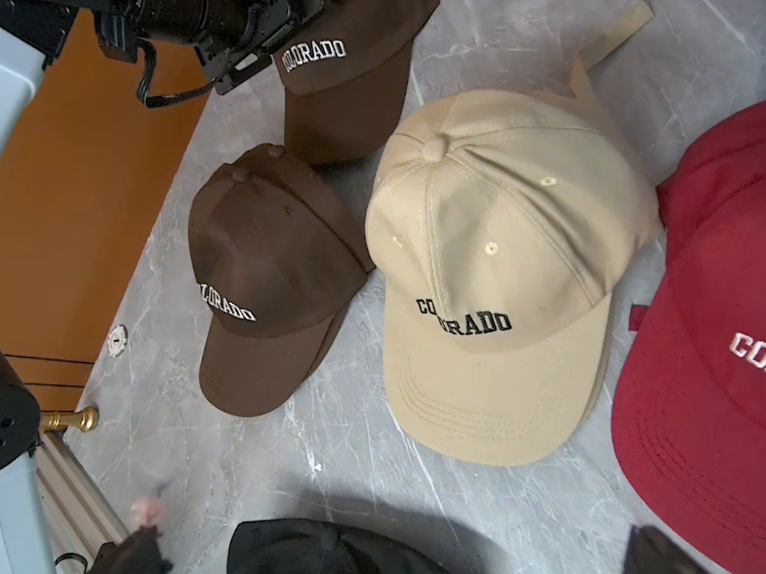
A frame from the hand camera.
Operator: Who is nearer to the camera, the brown cap near column 284, row 264 or the beige cap near column 513, row 217?
Robot: beige cap
Operator: Can the hand, opened 10 centimetres, get around the beige cap near column 513, row 217? True or false?
Robot: False.
